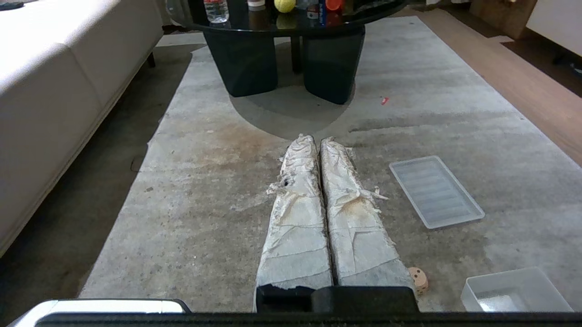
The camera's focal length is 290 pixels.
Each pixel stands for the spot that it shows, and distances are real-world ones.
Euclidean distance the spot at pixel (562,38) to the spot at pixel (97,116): 2.1m
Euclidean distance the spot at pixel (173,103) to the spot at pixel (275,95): 0.5m
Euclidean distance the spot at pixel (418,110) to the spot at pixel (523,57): 0.9m
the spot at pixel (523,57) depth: 1.6m
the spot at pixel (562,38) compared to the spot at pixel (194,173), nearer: the spot at pixel (194,173)
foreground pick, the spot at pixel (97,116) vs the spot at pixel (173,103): the spot at pixel (97,116)
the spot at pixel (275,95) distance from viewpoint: 1.4m
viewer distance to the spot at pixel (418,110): 1.2m
